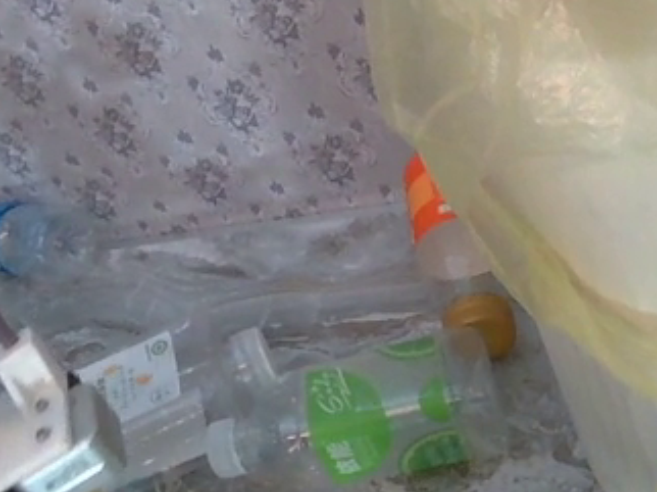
Along the camera's viewing axis, pixel (380, 184) is 64.2 cm out.
Seen from the camera, pixel (651, 444) lies at a depth of 29.2 cm.
Depth comparison of pixel (27, 119) and pixel (347, 52): the farther is pixel (27, 119).
